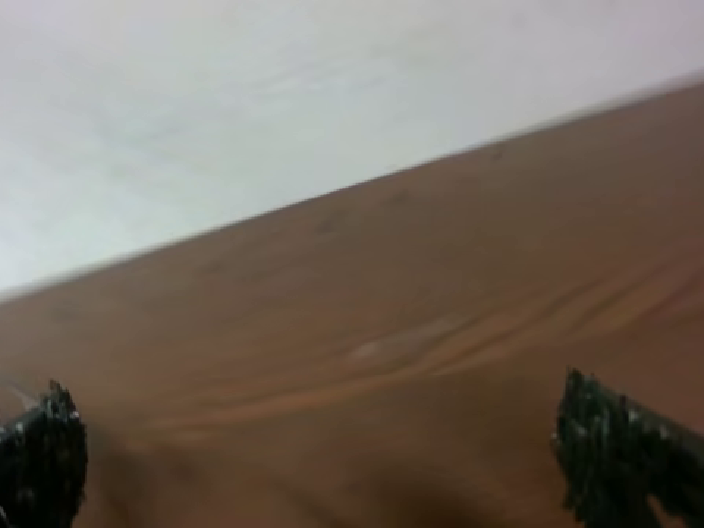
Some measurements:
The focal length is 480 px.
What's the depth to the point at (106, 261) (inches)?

Approx. 24.6 in.

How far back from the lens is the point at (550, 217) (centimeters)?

Approx. 43.5 cm.

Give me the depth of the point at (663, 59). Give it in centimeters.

Approx. 58.7 cm.

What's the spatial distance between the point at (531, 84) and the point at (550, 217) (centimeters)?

Approx. 23.0 cm.

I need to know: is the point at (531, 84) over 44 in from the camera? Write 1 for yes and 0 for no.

0

